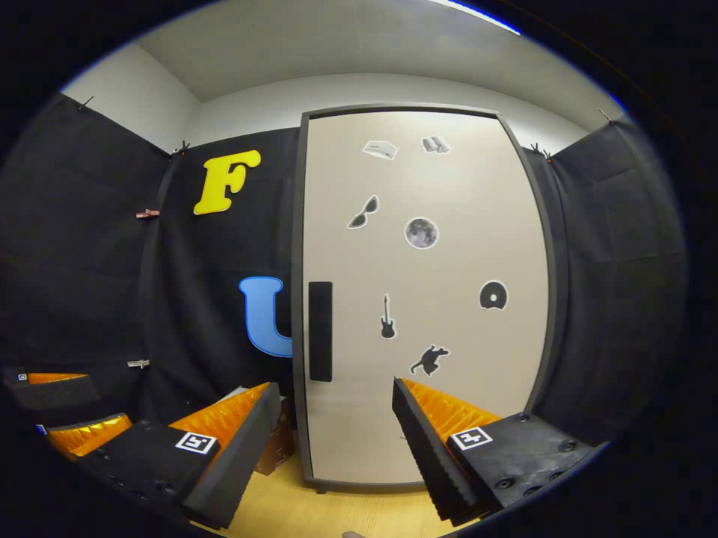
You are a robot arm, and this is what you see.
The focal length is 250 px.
Estimate depth: the tall beige cabinet door at [423, 299]. Tell me briefly. 0.297 m from the camera.
Check which of point [188, 365] and point [437, 119] is farther from the camera. Answer in a sentence. Point [188, 365] is deeper.
How far is point [376, 116] located from the tall beige cabinet door at [423, 299]? Answer in a sentence. They're about 0.356 m apart.
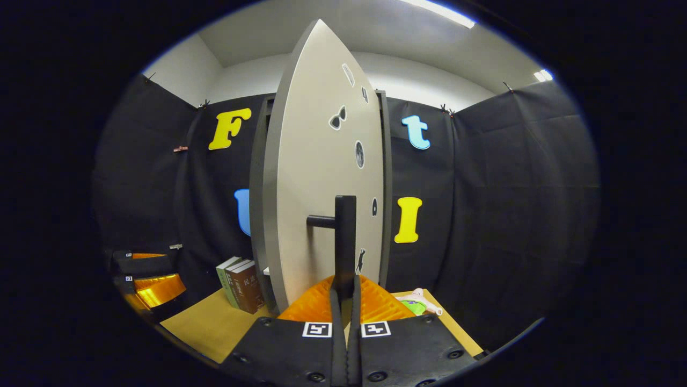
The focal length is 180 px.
Estimate depth: the handle at [345, 236]. Tell me briefly. 0.118 m from the camera.
Check which of point [416, 259] and point [234, 165] is farther from the camera. Answer in a sentence. Point [416, 259] is deeper.
How far is the handle at [345, 236] located from point [379, 134]? Answer in a sentence. They're about 0.357 m apart.
